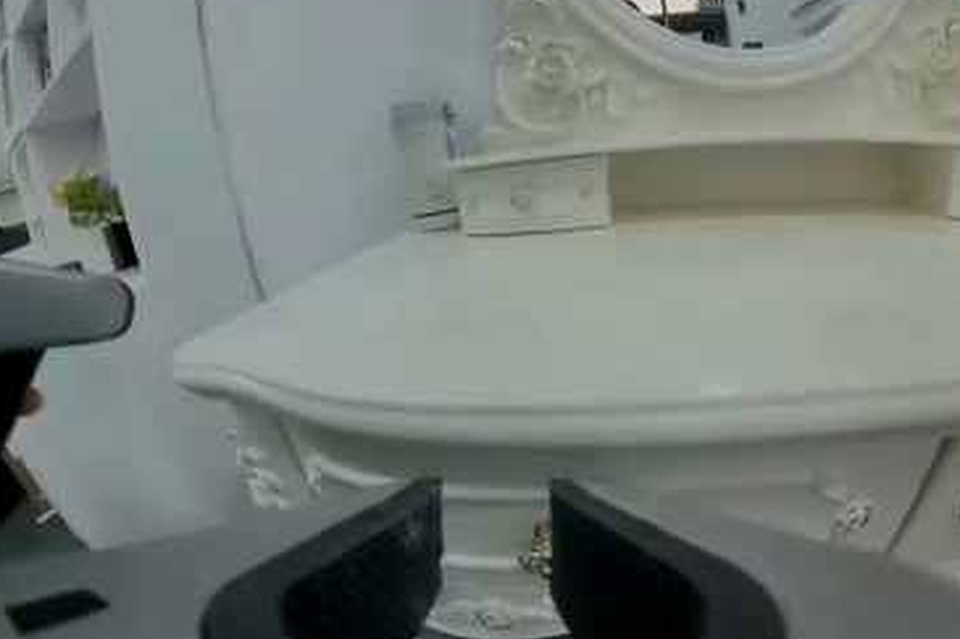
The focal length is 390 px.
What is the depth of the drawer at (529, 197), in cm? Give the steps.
Actual size ~ 16.8 cm
Edges: (460, 204), (609, 189)
Apparent size = sqrt((609 - 460)**2 + (204 - 189)**2) = 150 px
Distance from the camera = focal length * actual size / apparent size = 390 * 16.8 / 150 = 43.7 cm
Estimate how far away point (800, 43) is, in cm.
36.1
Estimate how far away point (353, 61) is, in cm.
59.3
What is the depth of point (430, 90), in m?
0.572
